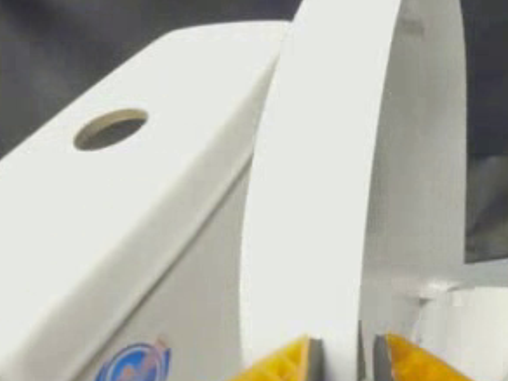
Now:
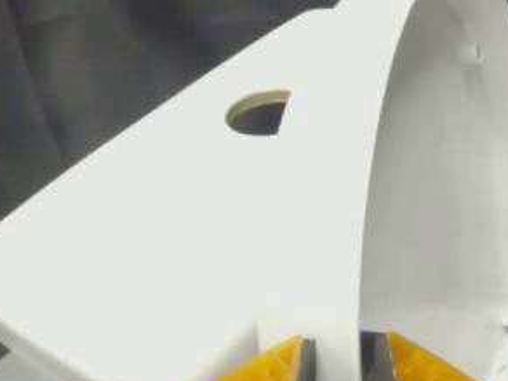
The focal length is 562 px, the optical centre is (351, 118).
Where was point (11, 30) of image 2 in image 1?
out of view
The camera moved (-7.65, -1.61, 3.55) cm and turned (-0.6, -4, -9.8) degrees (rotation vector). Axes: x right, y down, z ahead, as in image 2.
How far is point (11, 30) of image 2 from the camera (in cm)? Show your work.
Match in image 1: out of view, so can't triangulate
Estimated depth ~ 100.9 cm
